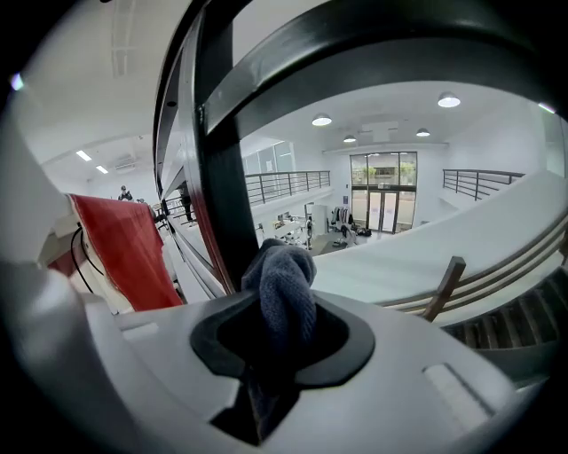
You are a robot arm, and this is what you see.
What's the camera's distance to the spot at pixel (325,117)? In meters, please.
Answer:
Approx. 2.6 m
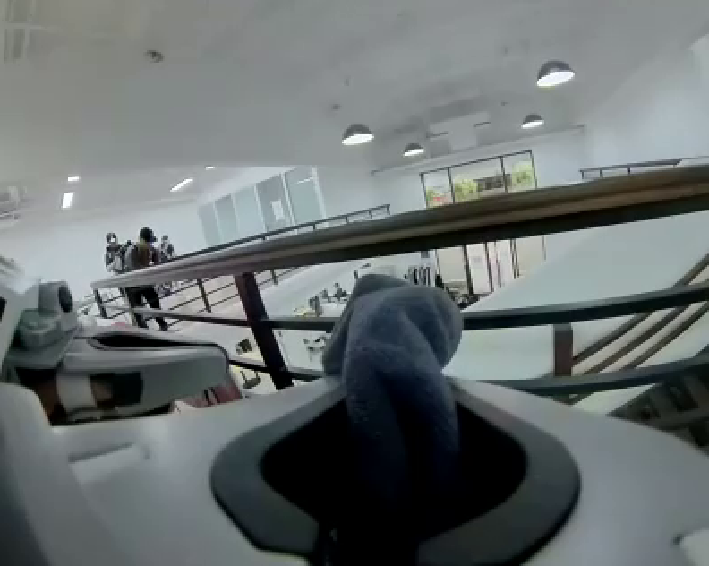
What's the camera's distance to the spot at pixel (328,142)? In meters, please.
Answer:
Approx. 5.4 m
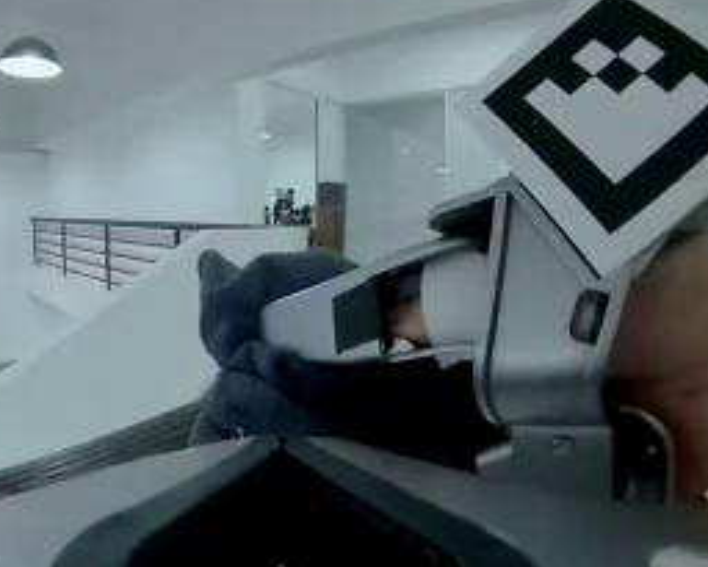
What's the camera's distance to the spot at pixel (396,156)? In meters, please.
Answer:
Approx. 4.4 m
